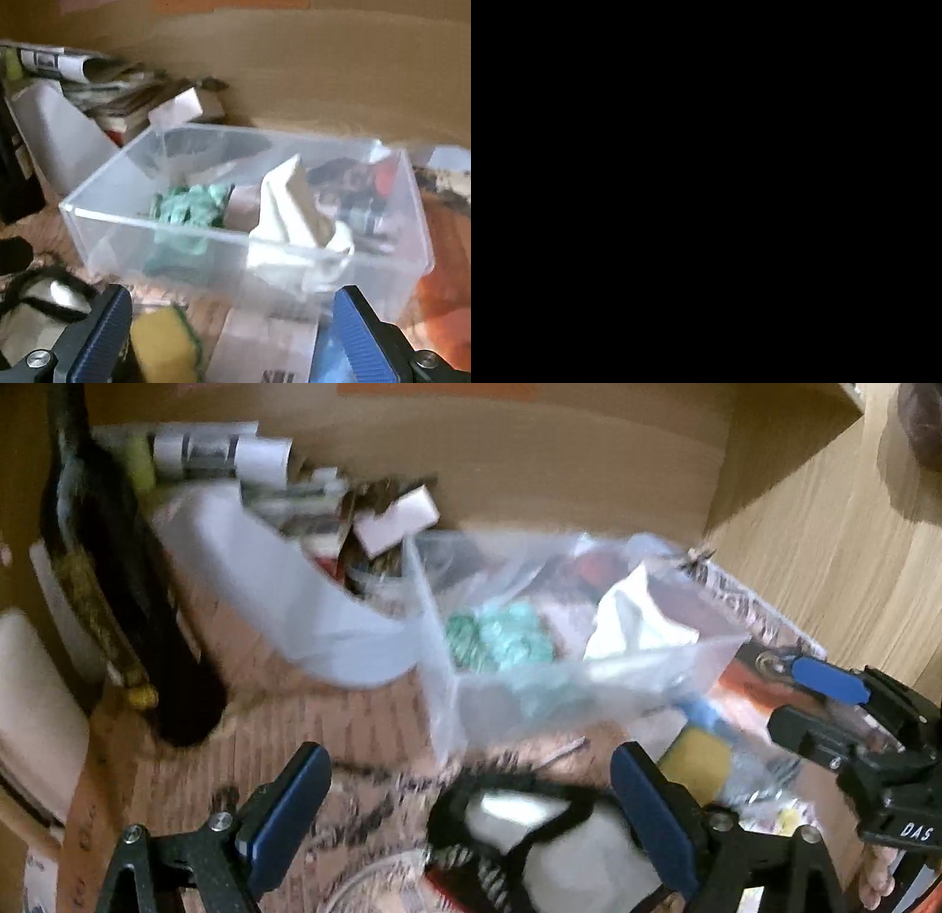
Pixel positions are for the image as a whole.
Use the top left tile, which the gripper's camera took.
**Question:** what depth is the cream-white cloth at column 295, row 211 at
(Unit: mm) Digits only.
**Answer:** 219

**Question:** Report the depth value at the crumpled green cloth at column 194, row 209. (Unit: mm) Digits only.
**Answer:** 284

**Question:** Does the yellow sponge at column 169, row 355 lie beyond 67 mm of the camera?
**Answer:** yes

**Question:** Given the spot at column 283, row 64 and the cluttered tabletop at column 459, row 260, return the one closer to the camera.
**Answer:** cluttered tabletop at column 459, row 260

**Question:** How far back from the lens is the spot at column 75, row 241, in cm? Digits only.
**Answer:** 24.4

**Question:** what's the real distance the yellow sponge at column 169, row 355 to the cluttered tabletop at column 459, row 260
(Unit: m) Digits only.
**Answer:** 0.260

